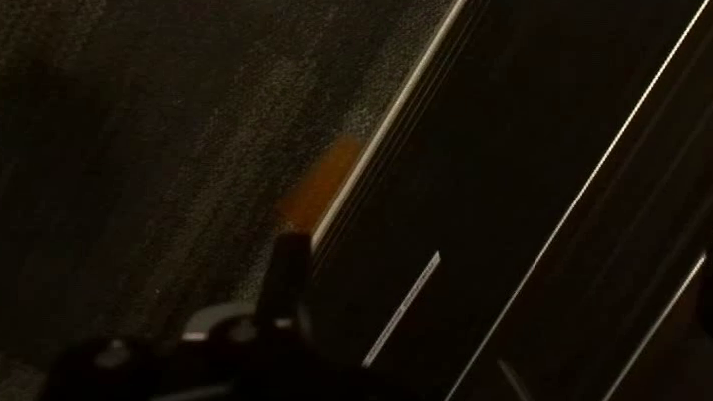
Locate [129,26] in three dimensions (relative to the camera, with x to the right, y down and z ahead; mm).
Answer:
(-282, -216, 903)

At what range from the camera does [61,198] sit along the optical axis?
0.951m

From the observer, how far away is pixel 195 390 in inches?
4.45

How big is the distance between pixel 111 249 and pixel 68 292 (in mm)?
82

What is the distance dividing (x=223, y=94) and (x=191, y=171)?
0.110 meters

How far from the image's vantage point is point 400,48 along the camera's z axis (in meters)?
0.950

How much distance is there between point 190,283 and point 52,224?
193mm

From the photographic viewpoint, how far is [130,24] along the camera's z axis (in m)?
0.903

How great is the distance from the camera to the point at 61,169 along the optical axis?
3.088ft

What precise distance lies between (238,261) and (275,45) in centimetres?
29.6

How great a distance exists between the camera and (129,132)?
93.9 centimetres

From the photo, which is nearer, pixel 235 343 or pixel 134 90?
pixel 235 343

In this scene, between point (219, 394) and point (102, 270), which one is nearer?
point (219, 394)

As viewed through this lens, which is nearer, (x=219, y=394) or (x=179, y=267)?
(x=219, y=394)

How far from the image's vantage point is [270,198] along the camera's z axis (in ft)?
3.231

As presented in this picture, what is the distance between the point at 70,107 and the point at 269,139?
0.251m

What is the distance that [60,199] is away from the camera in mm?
951

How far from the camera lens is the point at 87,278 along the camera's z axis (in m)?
0.984

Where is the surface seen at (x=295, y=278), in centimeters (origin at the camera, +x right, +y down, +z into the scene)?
(-1.1, 1.4, 13.6)

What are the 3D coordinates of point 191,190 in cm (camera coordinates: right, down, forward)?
(-21.6, -1.4, 96.9)

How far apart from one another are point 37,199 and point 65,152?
72 millimetres
